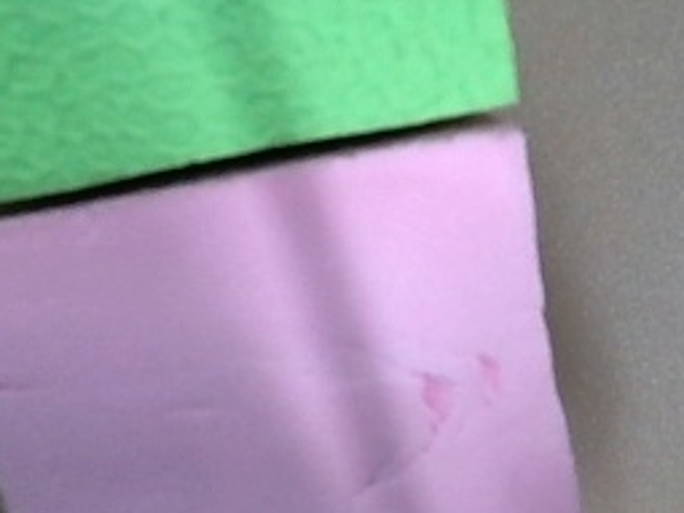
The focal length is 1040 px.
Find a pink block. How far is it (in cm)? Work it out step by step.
Position in the image: (261, 390)
Edge pixels: (6, 509), (557, 402)
Size in pixels = √((557 − 6)² + (509 − 402)²) = 561 px
Real size ≈ 5.9 cm
Depth = focal length × real size ÷ size in pixels = 1040 × 5.9 ÷ 561 = 10.9 cm
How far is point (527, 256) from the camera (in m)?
0.108
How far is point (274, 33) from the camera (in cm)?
9.9
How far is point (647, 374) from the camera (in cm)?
17.3
